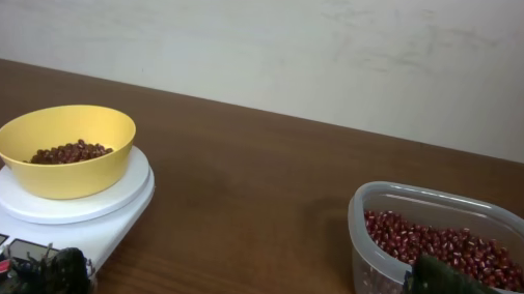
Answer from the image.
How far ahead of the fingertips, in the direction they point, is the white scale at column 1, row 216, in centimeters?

The along-axis distance from the fingertips to the white scale at column 1, row 216 works out to 16.9 cm.

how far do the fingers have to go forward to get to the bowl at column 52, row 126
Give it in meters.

The fingertips would draw even with the bowl at column 52, row 126 after a forward move of 0.259 m.

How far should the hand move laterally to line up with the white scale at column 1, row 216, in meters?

With respect to the gripper tips, the lateral displacement of the white scale at column 1, row 216 is 0.222 m to the left.

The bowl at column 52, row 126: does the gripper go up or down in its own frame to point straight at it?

For pointing at the bowl at column 52, row 126, the required vertical shift in the gripper's frame is down.

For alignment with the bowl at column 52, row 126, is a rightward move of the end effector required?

no

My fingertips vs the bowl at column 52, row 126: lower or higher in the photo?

The fingertips are lower in the photo.

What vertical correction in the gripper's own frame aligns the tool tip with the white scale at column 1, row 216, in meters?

In the gripper's own frame, the vertical correction needed to align with the white scale at column 1, row 216 is 0.109 m down.

